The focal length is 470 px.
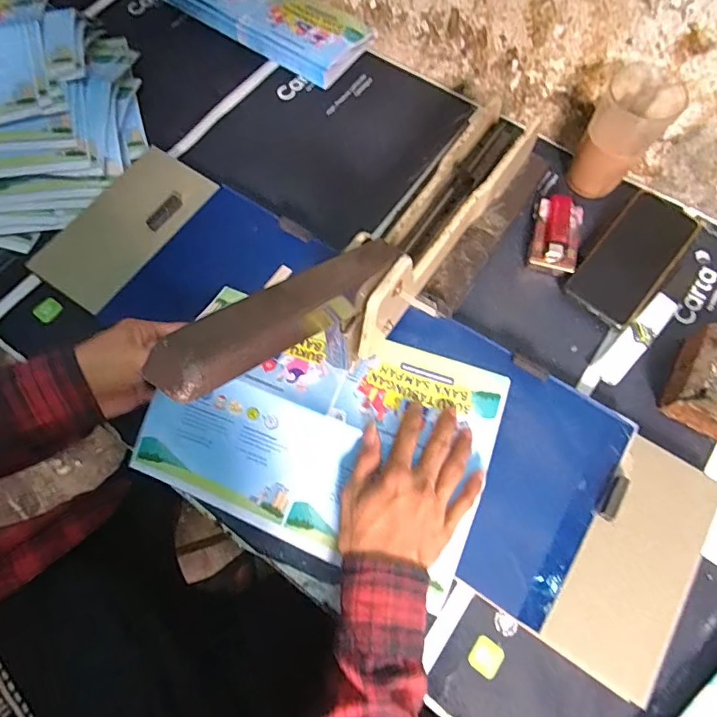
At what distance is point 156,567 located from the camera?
59.1 centimetres

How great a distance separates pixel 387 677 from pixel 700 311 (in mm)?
491

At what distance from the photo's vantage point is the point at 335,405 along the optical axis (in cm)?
43.2

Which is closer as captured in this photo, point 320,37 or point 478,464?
point 478,464

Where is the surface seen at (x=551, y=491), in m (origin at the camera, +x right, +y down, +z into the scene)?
(0.176, 0.121, 0.426)

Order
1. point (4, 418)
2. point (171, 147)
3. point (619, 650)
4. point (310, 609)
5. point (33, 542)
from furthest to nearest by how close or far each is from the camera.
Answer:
point (171, 147), point (310, 609), point (33, 542), point (619, 650), point (4, 418)

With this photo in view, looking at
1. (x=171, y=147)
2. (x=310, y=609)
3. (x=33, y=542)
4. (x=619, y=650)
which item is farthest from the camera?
(x=171, y=147)

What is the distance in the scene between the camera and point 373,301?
13.69 inches

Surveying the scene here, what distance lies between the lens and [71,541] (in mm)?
484

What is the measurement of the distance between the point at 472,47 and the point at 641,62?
202 millimetres

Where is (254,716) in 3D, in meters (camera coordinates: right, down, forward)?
(-0.095, 0.328, 0.429)

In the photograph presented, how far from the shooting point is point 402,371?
0.463 m

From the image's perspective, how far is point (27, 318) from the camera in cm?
52.1

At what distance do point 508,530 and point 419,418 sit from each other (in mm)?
128

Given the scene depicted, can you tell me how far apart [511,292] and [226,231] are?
1.077ft

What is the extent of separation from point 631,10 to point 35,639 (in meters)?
0.899

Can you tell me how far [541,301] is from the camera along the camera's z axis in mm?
524

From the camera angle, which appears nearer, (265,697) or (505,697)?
(505,697)

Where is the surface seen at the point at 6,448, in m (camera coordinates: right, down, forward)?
(-0.267, 0.068, 0.353)

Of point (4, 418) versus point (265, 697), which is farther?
point (265, 697)

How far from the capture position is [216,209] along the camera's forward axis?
1.747 ft

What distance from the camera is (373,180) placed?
0.607m

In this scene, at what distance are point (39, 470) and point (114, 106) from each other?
3.419 feet
